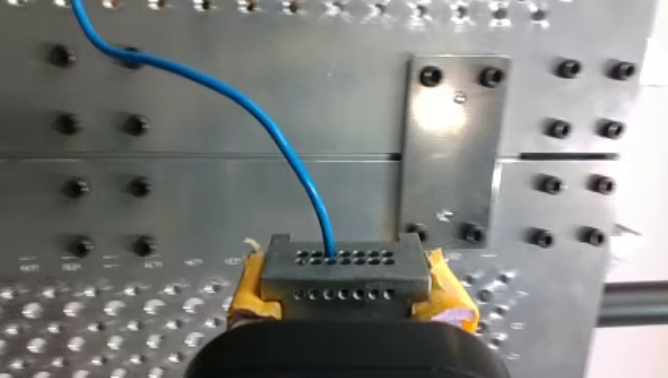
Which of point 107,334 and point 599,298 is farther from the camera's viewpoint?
point 599,298

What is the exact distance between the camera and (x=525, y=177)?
25.3 cm

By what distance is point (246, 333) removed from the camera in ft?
0.286

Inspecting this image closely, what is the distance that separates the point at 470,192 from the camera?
0.813ft

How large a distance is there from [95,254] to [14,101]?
0.262ft

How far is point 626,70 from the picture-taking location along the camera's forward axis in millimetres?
243

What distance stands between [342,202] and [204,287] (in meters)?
0.086

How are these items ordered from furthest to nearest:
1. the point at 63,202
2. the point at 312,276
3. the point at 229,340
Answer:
1. the point at 63,202
2. the point at 312,276
3. the point at 229,340

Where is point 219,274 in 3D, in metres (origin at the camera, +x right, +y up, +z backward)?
(-0.061, -0.038, -0.249)

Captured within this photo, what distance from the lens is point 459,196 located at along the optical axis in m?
0.248

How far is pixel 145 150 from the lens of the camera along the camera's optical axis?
9.02 inches

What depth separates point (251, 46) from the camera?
0.729ft

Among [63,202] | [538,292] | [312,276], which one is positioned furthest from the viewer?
[538,292]

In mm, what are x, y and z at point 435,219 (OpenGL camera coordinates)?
(52, -9, -249)

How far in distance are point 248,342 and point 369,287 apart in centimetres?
4.4

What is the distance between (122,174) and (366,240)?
126 mm

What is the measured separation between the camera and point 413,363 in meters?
0.080

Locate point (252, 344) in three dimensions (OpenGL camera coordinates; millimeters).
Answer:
(-15, -25, -85)

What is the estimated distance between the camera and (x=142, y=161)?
0.755 feet

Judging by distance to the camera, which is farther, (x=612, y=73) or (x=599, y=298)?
(x=599, y=298)

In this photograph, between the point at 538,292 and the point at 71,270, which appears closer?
the point at 71,270

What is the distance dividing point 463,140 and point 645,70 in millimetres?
126

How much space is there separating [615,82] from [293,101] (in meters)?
0.165
